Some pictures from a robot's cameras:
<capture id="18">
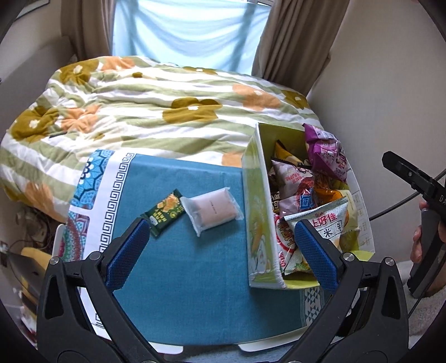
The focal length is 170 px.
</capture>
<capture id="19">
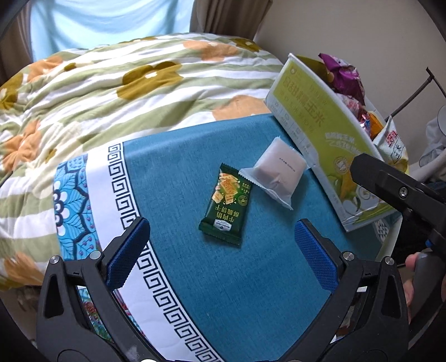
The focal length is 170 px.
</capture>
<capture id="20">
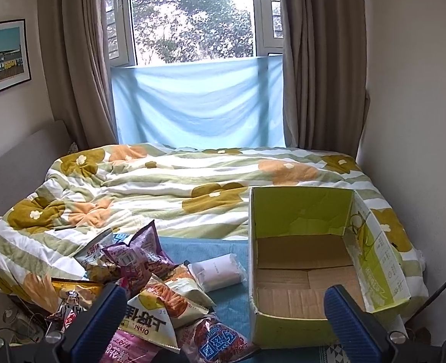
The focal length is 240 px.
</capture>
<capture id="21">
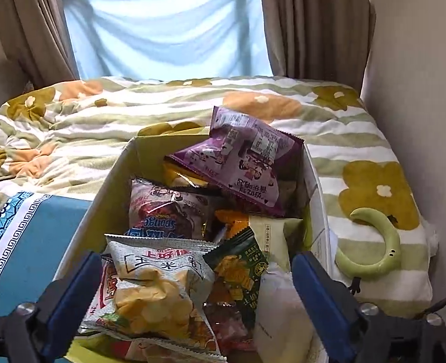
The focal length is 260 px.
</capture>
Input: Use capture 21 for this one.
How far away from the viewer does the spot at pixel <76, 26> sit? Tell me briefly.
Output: Somewhere near 127 centimeters.
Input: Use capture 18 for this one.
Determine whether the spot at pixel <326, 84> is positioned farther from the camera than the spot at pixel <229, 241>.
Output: yes
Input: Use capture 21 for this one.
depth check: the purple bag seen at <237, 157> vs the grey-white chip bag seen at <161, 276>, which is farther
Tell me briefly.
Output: The purple bag lies farther out.
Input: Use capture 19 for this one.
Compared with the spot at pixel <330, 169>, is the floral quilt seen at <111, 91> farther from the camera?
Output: yes
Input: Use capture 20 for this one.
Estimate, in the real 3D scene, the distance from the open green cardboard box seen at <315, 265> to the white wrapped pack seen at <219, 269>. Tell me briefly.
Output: Around 20 centimeters.
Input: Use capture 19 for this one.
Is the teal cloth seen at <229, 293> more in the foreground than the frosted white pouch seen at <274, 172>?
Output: yes
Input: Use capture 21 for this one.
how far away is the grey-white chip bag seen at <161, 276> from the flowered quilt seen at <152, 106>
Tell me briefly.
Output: Estimated: 99 centimeters.
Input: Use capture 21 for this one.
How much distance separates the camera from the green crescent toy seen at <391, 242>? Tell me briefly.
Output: Close to 51 centimeters.
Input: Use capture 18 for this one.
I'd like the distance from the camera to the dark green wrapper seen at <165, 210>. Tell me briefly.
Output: Depth: 33 centimeters.
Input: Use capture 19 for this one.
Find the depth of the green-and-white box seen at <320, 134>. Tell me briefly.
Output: 23 centimeters from the camera.
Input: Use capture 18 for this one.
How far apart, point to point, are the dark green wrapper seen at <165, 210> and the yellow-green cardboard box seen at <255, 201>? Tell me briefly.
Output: Estimated: 18 centimeters.
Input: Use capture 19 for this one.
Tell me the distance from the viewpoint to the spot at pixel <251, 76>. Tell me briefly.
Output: The depth is 72 centimeters.
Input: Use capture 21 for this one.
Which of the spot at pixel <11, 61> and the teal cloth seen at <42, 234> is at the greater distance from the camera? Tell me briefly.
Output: the spot at pixel <11, 61>
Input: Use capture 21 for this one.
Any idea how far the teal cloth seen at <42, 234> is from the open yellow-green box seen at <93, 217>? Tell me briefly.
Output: About 25 centimeters.
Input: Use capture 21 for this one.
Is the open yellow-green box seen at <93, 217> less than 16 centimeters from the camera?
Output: no
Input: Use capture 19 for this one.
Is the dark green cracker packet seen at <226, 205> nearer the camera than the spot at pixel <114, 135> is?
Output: yes
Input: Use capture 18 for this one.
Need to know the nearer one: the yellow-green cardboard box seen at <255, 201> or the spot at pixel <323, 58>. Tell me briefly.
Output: The yellow-green cardboard box seen at <255, 201>, it seems.
